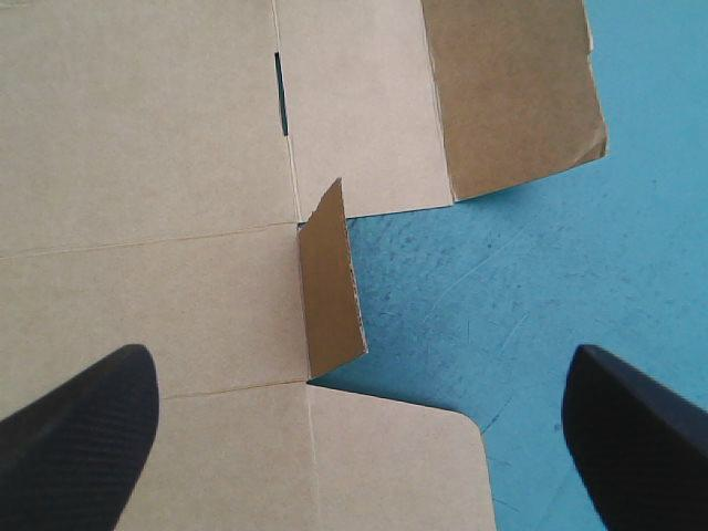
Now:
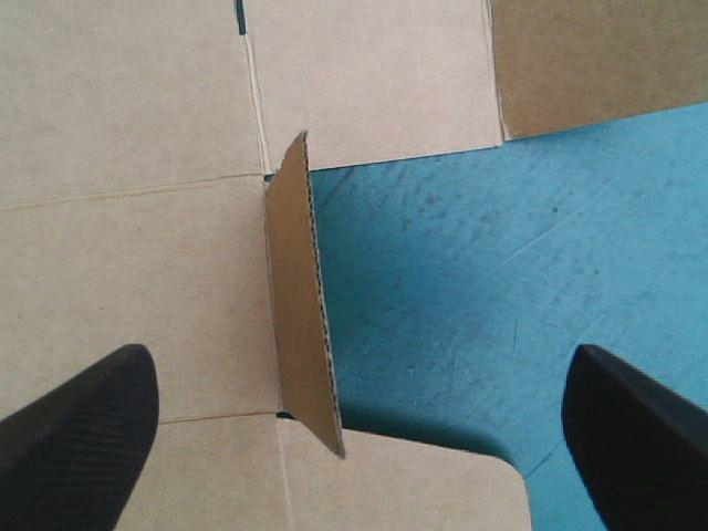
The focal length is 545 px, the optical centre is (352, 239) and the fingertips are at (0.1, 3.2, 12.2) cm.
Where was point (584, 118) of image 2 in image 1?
[501, 185]
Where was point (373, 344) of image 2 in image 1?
[371, 338]
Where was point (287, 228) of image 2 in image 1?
[320, 243]
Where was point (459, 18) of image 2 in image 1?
[422, 128]
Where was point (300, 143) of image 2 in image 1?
[336, 187]
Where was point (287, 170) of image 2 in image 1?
[323, 208]
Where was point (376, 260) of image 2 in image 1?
[373, 280]
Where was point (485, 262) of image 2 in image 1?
[445, 281]
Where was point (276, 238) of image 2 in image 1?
[309, 257]
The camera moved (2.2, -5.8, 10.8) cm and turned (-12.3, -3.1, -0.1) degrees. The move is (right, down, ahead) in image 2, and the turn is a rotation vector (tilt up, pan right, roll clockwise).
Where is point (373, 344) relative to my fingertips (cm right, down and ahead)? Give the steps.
In image 1: (371, 338)
Lens distortion: small
Corrected for the turn = (371, 338) rotated by (12.3, 3.1, 0.1) degrees = (400, 220)
Disparity in y = 220 - 344 = -124 px
Pixels from centre = 220 - 239 = -19 px
Depth = (focal length * move down - pixels from centre * move ahead) / disparity = (545 * (-5.8) - (-19) * 10.8) / (-124) = (-3161 - (-205.2)) / (-124) = -2955.8 / (-124) = 23.8 cm
Right of the camera = (x - centre x) * depth / focal length = (373 - 352) * 23.8 / 545 = 0.9 cm
Down from the camera = (y - centre y) * depth / focal length = (344 - 239) * 23.8 / 545 = 4.6 cm
Offset = (right, down, depth) - fingertips = (0.9, 4.6, 23.8) - (0.1, 3.2, 12.2) = (0.8, 1.4, 11.6) cm
Between the fingers? no
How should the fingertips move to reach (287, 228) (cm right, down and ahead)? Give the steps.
In image 1: (320, 243)
Lens distortion: small
Corrected for the turn = (320, 243) rotated by (12.3, 3.1, 0.1) degrees = (349, 124)
Disparity in y = 124 - 228 = -104 px
Pixels from centre = 124 - 239 = -115 px
Depth = (focal length * move down - pixels from centre * move ahead) / disparity = (545 * (-5.8) - (-115) * 10.8) / (-104) = (-3161 - (-1242)) / (-104) = -1919 / (-104) = 18.5 cm
Right of the camera = (x - centre x) * depth / focal length = (287 - 352) * 18.5 / 545 = -2.2 cm
Down from the camera = (y - centre y) * depth / focal length = (228 - 239) * 18.5 / 545 = -0.4 cm
Offset = (right, down, depth) - fingertips = (-2.2, -0.4, 18.5) - (0.1, 3.2, 12.2) = (-2.3, -3.6, 6.3) cm
Between the fingers? no
